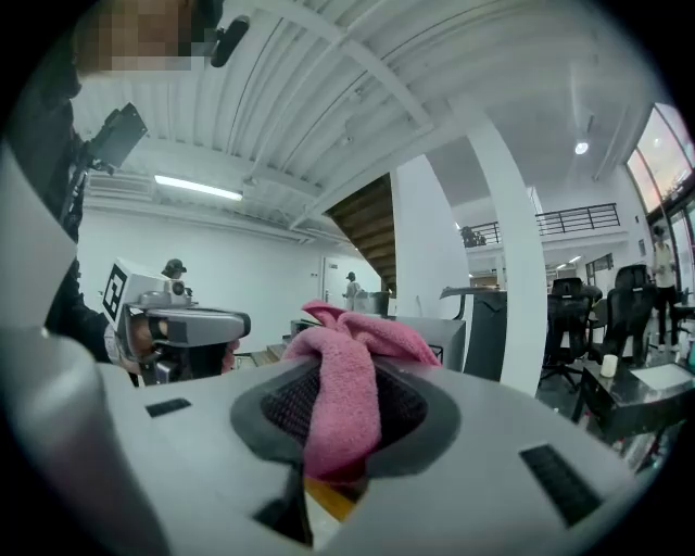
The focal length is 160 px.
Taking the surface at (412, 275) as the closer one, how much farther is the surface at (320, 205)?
roughly 89 cm

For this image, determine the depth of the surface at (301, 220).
roughly 285 cm

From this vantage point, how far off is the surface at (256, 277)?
roughly 315 cm

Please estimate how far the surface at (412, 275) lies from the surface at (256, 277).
roughly 297 cm

